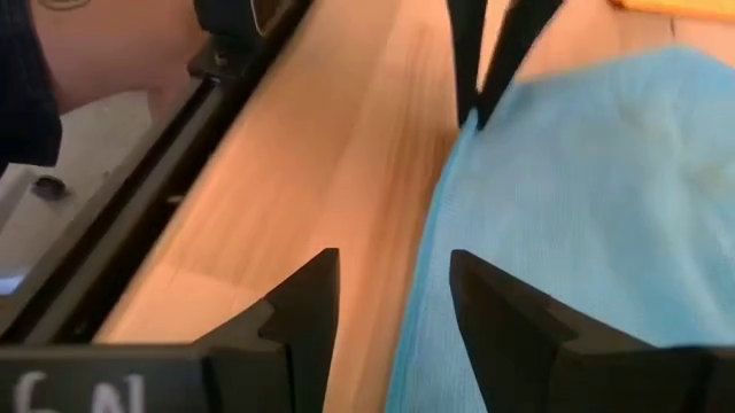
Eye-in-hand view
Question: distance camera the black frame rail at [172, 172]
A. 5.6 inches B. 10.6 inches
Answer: A

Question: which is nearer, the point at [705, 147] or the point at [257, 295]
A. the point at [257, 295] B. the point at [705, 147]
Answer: A

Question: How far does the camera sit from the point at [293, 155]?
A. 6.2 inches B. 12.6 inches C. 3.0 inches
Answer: A

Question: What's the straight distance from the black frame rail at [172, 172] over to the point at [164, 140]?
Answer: 0.7 inches

